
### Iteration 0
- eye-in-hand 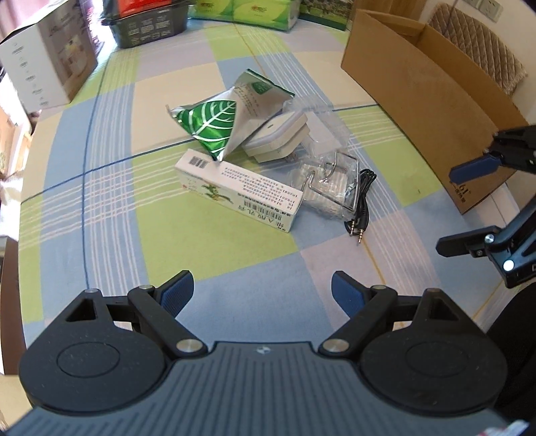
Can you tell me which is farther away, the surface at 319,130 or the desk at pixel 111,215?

The surface at 319,130 is more distant.

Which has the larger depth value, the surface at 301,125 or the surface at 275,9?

The farther one is the surface at 275,9.

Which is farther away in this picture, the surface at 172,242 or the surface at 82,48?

The farther one is the surface at 82,48.


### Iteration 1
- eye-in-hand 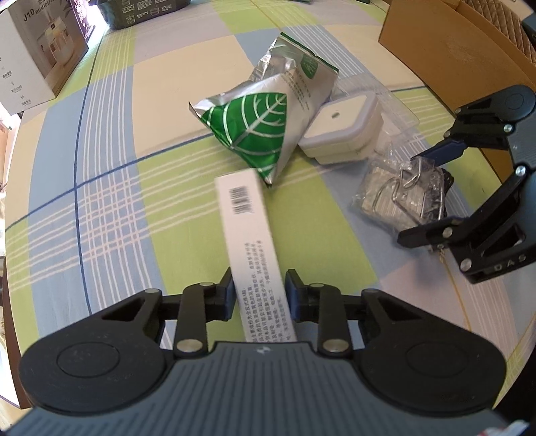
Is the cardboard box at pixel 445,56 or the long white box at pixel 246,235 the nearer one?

The long white box, I think.

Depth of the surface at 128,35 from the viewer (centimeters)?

It's about 29.7cm away.

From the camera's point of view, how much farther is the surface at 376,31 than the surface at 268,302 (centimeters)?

It's 19.3cm deeper.

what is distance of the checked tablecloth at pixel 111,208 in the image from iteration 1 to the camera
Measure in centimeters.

The checked tablecloth at pixel 111,208 in the image from iteration 1 sits about 18.8cm away.

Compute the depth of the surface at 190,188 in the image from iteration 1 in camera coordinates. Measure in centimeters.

Estimated at 19.6cm.


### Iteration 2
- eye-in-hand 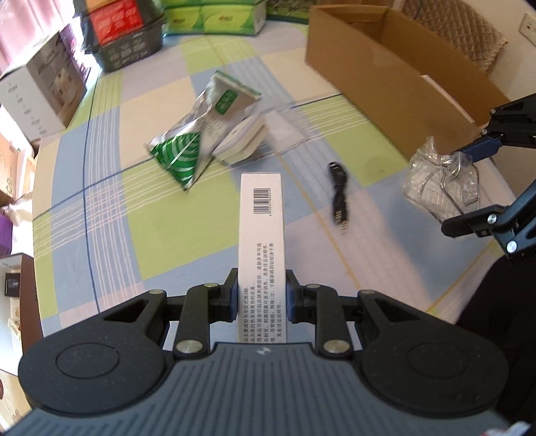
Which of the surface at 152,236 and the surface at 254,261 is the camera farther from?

The surface at 152,236 is more distant.

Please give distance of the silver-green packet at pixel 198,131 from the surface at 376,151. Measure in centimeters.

roughly 25.0cm

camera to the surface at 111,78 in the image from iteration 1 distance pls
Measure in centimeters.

Approximately 25.1cm.

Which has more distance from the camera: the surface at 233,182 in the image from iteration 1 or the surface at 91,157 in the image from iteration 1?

The surface at 91,157 in the image from iteration 1 is farther.


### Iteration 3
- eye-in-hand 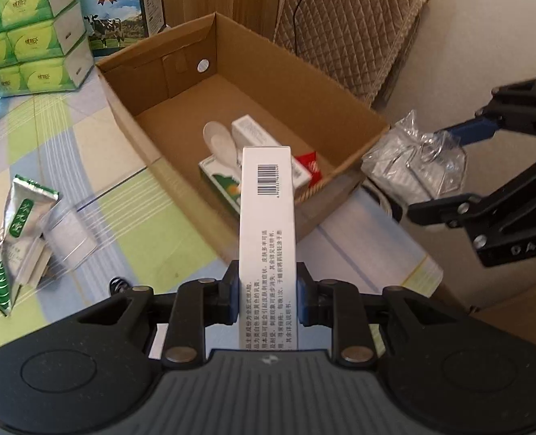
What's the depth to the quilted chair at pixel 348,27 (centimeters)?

It's roughly 66.3cm from the lens.

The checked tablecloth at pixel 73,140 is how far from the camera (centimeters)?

Estimated at 41.8cm.

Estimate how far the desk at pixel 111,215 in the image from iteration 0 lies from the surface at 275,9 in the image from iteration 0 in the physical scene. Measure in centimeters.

I get 49.7cm.

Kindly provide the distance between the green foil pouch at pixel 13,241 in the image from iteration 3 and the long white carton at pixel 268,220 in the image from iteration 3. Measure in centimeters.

Roughly 36.9cm.

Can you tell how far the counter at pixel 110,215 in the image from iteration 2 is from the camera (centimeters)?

I'd say 29.2cm.

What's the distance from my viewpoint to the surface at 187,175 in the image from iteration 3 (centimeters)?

Looks like 40.1cm.

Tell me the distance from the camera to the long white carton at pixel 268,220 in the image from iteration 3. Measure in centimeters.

I'd say 14.3cm.

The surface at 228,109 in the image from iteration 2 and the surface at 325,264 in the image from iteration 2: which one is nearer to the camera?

Should be the surface at 325,264 in the image from iteration 2.

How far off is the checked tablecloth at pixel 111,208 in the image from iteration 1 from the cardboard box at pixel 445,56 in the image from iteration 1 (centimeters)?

About 41.5cm.

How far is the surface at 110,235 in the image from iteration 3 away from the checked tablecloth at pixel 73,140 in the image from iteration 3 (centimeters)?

Approximately 20.2cm.

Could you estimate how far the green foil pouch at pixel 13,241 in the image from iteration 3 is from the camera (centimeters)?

I'd estimate 29.2cm.

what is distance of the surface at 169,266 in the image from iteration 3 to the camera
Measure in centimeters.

34.6cm, roughly.

